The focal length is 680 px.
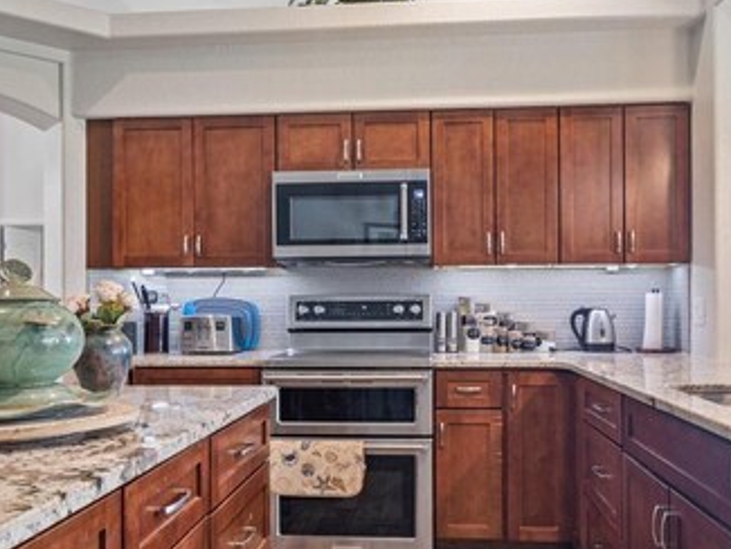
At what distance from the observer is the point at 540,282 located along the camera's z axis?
3.67m

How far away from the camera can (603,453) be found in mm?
2445

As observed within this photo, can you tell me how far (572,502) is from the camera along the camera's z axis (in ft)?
9.76

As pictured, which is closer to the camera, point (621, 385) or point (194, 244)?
point (621, 385)

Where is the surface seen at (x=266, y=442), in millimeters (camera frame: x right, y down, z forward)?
(-296, 506, 2038)

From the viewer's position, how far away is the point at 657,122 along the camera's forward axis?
3376mm

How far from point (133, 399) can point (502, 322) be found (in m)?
2.26

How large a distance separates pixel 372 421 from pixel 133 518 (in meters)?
1.99

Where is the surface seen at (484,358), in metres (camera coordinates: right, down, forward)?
(0.55, 0.39, 3.14)

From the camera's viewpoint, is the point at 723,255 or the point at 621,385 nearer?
the point at 621,385

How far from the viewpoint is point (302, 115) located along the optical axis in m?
3.56

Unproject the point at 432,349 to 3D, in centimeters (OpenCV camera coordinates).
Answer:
(35, 40, 353)

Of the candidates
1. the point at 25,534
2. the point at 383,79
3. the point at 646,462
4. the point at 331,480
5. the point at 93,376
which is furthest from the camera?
the point at 383,79

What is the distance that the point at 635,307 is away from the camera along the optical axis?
11.9 feet

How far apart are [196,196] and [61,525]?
281 centimetres

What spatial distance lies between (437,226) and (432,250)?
0.13 meters

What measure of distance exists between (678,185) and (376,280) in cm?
159

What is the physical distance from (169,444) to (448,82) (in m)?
2.70

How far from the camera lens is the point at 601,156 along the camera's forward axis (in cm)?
339

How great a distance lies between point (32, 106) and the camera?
139 inches

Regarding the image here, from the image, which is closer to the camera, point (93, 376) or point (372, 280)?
point (93, 376)

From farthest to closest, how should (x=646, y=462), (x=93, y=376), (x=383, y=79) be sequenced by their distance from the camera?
(x=383, y=79) → (x=646, y=462) → (x=93, y=376)

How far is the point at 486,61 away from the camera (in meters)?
3.45
